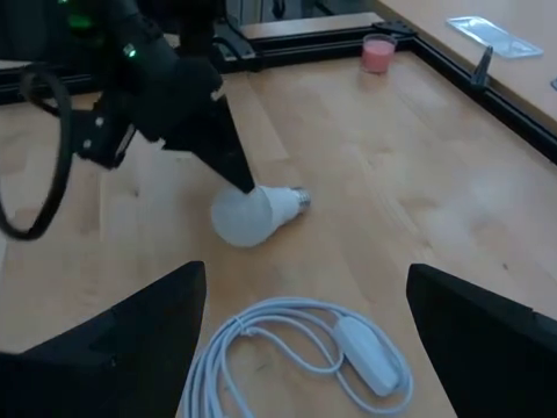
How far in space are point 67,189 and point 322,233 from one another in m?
0.273

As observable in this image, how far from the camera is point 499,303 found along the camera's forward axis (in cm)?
7.9

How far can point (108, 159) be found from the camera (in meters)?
0.281

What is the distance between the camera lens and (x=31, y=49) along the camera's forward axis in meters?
0.215

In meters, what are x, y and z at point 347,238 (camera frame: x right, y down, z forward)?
(0.065, 0.028, 0.362)

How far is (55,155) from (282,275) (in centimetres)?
31.2

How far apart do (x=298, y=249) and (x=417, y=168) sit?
182 mm

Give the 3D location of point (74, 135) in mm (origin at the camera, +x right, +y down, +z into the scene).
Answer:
(-149, -54, 272)

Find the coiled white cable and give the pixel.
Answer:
[289,347]

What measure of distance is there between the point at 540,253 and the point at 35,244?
1.548 feet

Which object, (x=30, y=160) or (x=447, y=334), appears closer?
(x=447, y=334)

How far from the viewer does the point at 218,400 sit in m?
0.254

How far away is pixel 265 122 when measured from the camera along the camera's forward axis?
0.493 m

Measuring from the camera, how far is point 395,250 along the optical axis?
35.4 centimetres

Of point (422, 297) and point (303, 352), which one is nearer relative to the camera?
point (422, 297)

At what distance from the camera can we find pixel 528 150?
1.530 feet

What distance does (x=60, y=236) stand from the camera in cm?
35.4

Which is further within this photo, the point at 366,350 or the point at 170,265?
the point at 170,265
